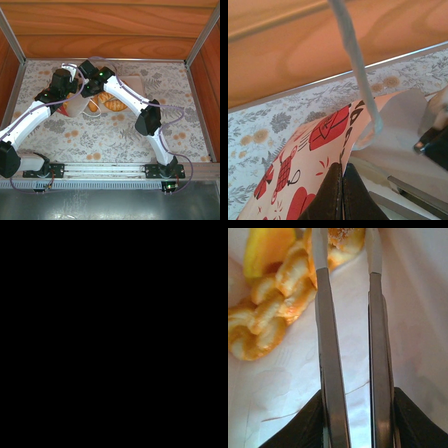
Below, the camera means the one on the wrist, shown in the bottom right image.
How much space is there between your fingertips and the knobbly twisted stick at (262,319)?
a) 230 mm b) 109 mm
a) 230 mm
